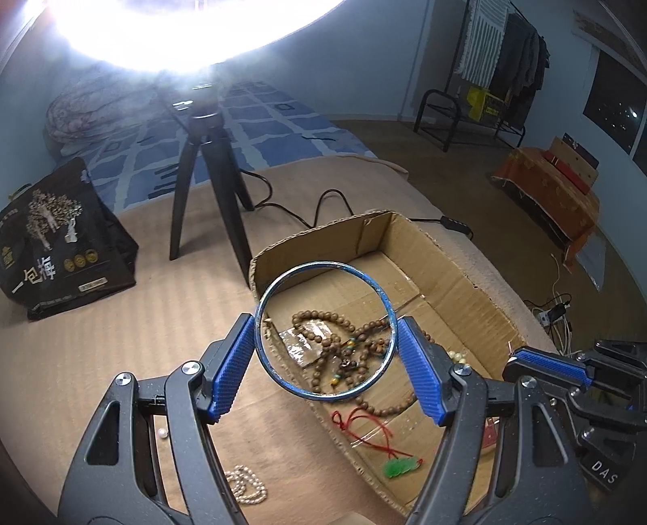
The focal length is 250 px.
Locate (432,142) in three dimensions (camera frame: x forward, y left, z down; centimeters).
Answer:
(154.0, -77.3, -80.2)

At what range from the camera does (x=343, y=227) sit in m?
0.242

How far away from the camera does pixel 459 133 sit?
6.007 ft

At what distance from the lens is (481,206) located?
1.053 metres

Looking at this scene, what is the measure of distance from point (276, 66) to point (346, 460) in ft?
5.346

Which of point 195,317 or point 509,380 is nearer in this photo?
point 509,380

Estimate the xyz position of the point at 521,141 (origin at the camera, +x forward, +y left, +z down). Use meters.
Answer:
(1.913, -2.216, -1.273)

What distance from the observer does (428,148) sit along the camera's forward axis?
1445 millimetres

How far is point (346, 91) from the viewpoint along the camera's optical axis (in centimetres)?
144.8

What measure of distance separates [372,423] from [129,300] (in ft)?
0.917

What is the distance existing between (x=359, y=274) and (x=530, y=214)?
1580 mm

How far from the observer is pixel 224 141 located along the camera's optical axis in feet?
0.620

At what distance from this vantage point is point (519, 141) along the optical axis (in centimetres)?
190.8

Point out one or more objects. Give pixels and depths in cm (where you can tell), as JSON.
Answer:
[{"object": "blue bangle", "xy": [282, 279]}, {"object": "pearl strand", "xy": [247, 485]}, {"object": "green pendant", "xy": [399, 467]}, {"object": "black tripod", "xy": [226, 181], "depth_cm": 19.9}, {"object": "loose pearl", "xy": [163, 433], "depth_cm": 13.7}, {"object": "cardboard box", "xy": [476, 295], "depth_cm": 20.3}]

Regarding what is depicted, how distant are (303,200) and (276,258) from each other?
16.3cm

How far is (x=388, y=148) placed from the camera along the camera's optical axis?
134.2cm

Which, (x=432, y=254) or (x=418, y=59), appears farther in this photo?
(x=418, y=59)

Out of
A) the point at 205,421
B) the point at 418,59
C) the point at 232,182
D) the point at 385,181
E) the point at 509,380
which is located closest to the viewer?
the point at 205,421
